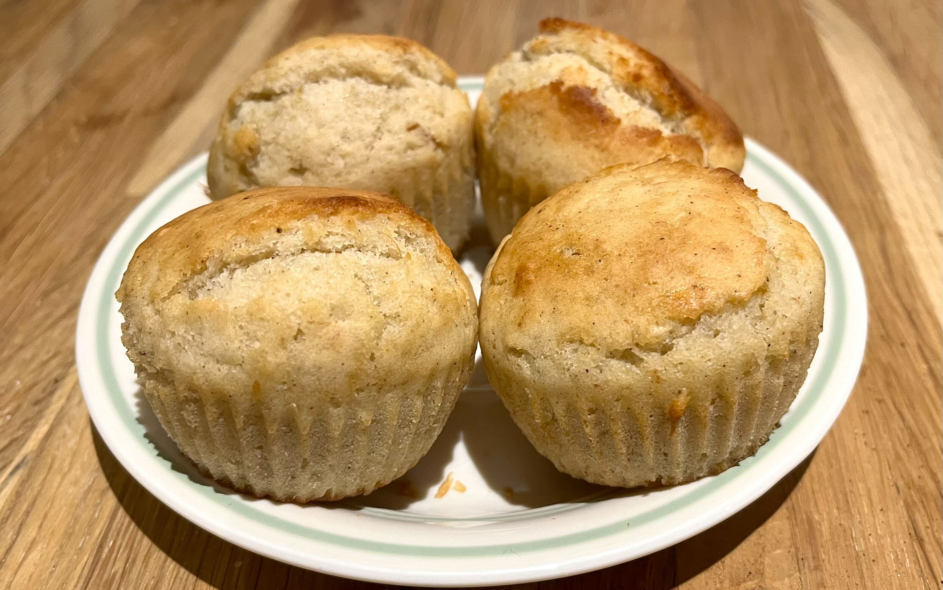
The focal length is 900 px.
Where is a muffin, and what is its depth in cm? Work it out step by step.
Position in the image: (300, 340)
Edges: (121, 311), (472, 362)
Apparent size = √((472 − 121)² + (362 − 311)²) = 355 px
Physical size ≈ 7.3 cm
Depth = focal length × physical size / apparent size = 900 × 7.3 / 355 = 18.5 cm
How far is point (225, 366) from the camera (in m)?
0.176
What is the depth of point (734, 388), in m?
0.183
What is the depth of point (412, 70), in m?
0.249
